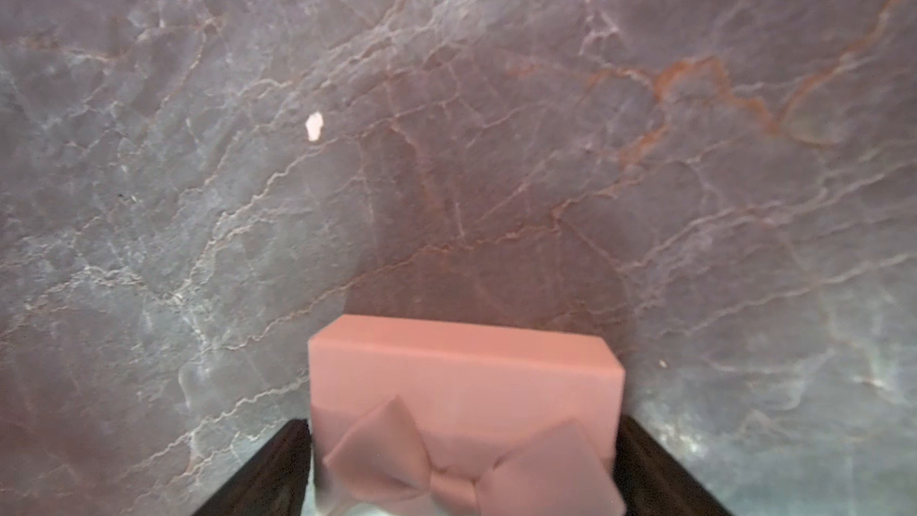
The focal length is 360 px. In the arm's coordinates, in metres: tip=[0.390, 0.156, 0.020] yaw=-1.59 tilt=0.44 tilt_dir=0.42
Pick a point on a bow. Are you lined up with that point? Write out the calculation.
Bow: pixel (568, 504)
Where the gripper would land: (455, 443)
Offset right in the image: about 0.027 m
Offset up in the image: about 0.002 m
Image right, in the arm's axes = (cos(yaw), sin(yaw)) = (cos(-1.59), sin(-1.59)) = (-0.019, -1.000)
Image up, in the arm's axes = (-sin(yaw), cos(yaw)) = (1.000, -0.019)
Move = offset right * image right + offset up * image up = 0.027 * (-0.019, -1.000) + 0.002 * (1.000, -0.019) = (0.001, -0.027) m
New position = tip + move = (0.390, 0.156) + (0.001, -0.027) = (0.391, 0.129) m
Distance to move = sqrt(0.001^2 + (-0.027)^2) = 0.027 m
Lined up (within 0.02 m)? 0.027 >= 0.02, so no
